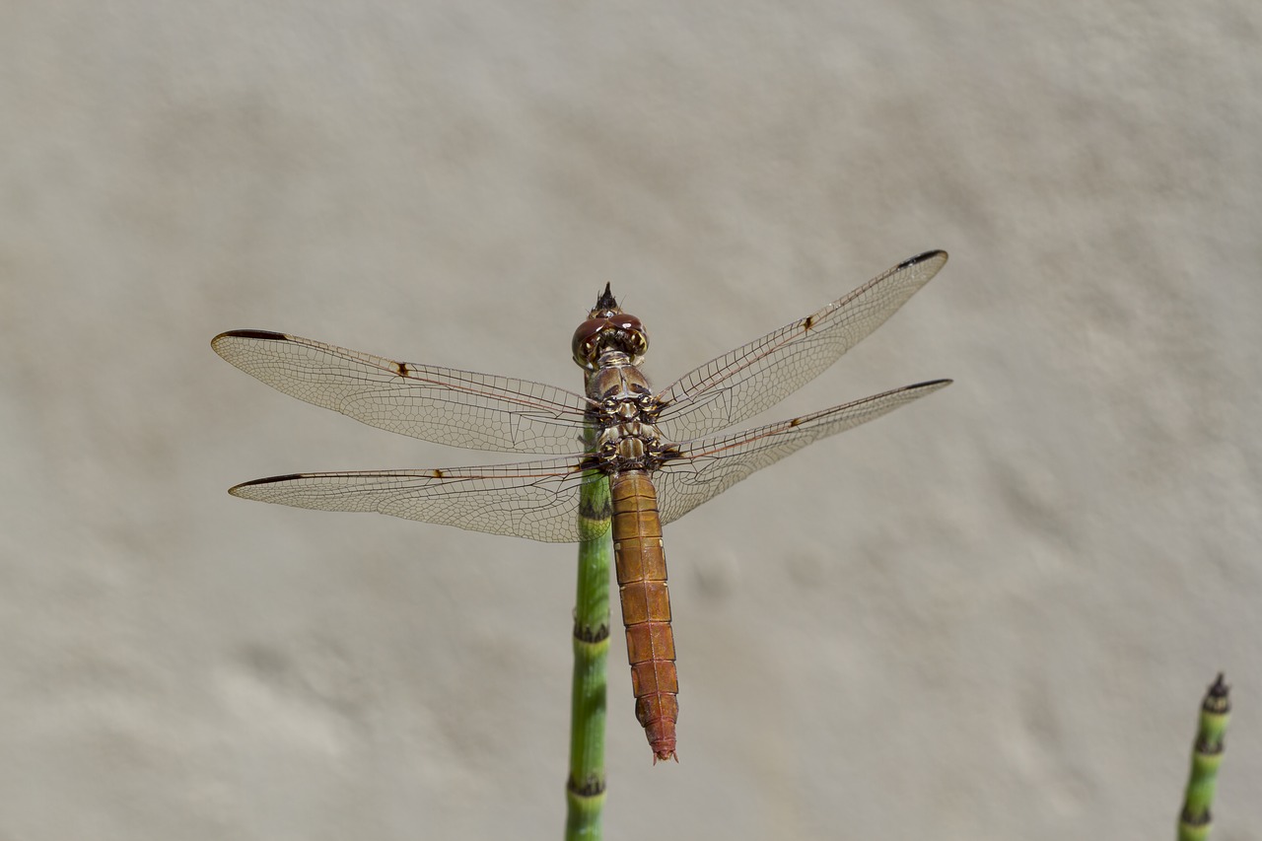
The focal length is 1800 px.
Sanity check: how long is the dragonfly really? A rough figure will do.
roughly 3 inches

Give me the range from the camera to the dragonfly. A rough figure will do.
roughly 8 inches

